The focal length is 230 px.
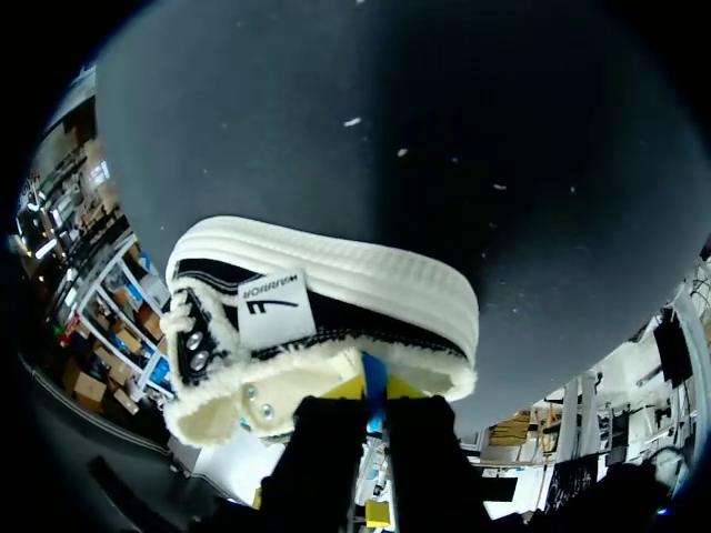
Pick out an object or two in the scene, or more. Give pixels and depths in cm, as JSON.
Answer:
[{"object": "shoe", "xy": [322, 300], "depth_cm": 10.1}]

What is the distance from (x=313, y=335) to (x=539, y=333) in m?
0.135

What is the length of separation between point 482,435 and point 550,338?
1356 mm

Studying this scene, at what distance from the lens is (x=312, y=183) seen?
0.329ft

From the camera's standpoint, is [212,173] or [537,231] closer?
[537,231]

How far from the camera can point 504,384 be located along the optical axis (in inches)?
7.06

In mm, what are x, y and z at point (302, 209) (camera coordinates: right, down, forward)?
(-35, -39, 114)

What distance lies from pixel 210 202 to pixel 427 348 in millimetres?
168

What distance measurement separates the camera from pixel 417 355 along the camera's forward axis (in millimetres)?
86

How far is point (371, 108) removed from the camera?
0.068 meters

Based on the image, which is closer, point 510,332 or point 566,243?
point 566,243

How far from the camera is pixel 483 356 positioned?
15.5 cm

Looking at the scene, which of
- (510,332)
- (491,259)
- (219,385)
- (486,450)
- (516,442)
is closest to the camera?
(219,385)

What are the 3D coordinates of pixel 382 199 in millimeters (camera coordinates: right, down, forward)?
(5, -36, 96)

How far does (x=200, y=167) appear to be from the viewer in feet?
0.361

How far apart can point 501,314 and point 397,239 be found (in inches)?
2.96

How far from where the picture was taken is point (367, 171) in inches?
3.48

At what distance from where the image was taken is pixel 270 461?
242.0 centimetres
